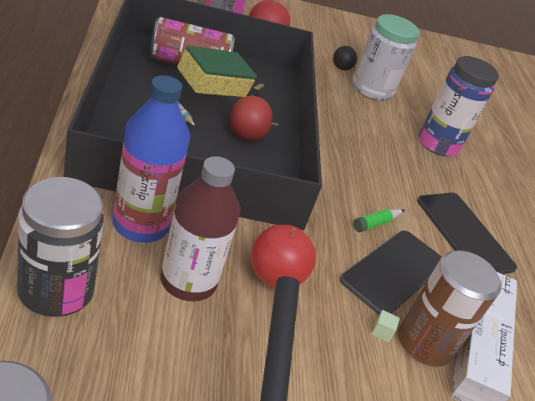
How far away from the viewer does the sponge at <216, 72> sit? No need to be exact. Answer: 879 millimetres
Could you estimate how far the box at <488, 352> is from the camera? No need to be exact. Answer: 719 millimetres
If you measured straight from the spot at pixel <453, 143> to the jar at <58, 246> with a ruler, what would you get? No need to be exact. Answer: 665 millimetres
